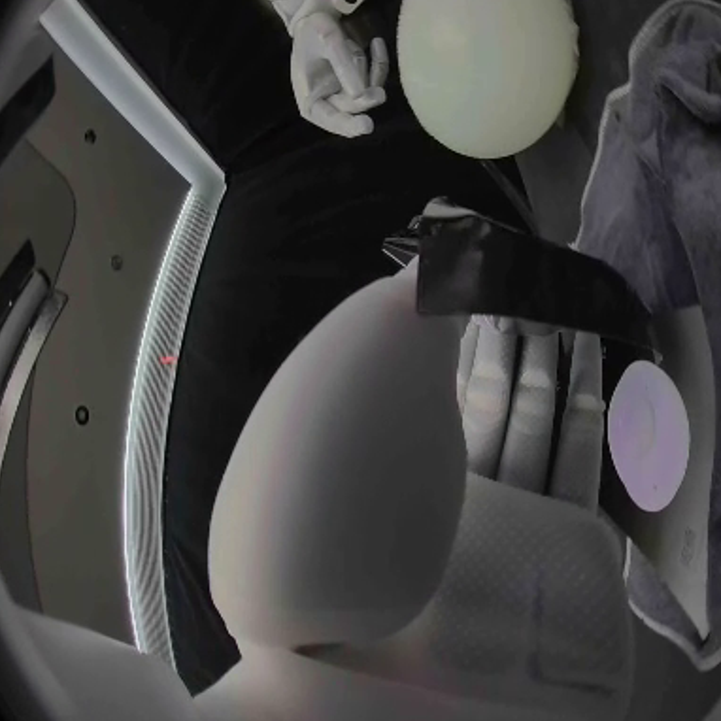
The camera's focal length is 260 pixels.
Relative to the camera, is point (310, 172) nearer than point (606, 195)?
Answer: no
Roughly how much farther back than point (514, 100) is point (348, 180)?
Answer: about 0.775 m
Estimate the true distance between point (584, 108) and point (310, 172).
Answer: about 1.112 m
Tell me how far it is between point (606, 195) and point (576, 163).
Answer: about 0.068 m
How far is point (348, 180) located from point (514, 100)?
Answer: about 0.889 m
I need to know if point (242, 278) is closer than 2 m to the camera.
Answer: yes
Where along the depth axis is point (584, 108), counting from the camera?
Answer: about 0.118 m
